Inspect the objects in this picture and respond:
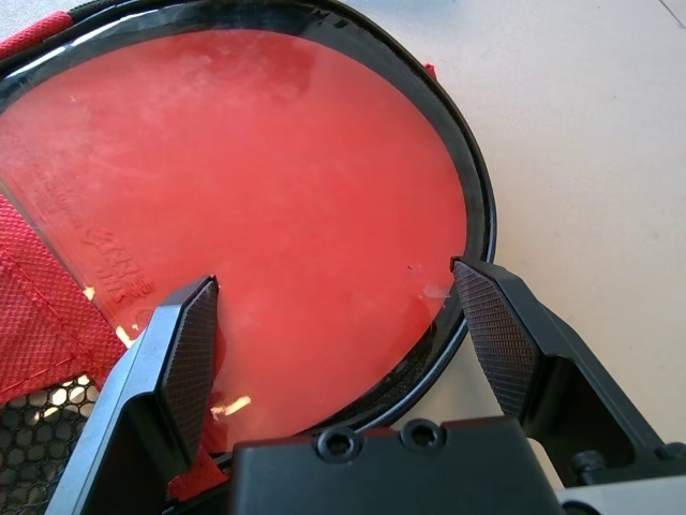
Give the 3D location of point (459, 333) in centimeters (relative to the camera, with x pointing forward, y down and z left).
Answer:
(13.4, 2.4, -3.9)

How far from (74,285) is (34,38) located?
0.090m

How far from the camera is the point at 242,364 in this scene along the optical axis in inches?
4.60

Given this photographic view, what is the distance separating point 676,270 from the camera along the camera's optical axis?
0.174 meters

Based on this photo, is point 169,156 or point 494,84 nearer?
point 169,156

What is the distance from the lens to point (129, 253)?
119 mm

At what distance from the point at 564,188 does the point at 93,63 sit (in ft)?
0.606

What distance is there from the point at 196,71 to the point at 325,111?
0.153ft

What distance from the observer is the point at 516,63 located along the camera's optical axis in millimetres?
195

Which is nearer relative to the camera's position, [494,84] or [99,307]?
[99,307]

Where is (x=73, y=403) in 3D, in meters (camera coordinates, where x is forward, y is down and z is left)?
(0.102, 0.036, 0.065)

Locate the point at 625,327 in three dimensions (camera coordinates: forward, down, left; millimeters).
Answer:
(160, 27, -111)

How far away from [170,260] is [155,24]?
0.300ft

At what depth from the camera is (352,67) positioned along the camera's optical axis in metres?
0.159

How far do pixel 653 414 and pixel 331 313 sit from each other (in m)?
0.125

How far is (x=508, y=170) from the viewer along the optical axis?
6.89 inches

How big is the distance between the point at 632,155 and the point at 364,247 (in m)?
0.143

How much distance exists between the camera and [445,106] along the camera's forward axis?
16.4 cm

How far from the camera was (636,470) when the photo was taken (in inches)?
2.43

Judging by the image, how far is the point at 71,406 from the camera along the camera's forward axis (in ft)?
0.335

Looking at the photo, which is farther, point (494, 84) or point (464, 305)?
point (494, 84)
